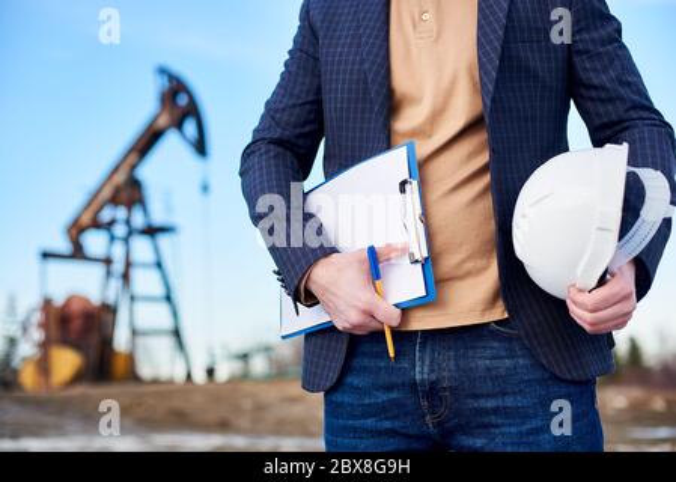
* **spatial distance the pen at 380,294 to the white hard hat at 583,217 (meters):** 0.31
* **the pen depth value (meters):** 1.71
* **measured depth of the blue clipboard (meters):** 1.71
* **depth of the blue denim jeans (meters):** 1.73
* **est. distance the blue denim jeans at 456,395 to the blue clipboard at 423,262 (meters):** 0.19
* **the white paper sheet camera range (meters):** 1.77
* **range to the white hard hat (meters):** 1.55
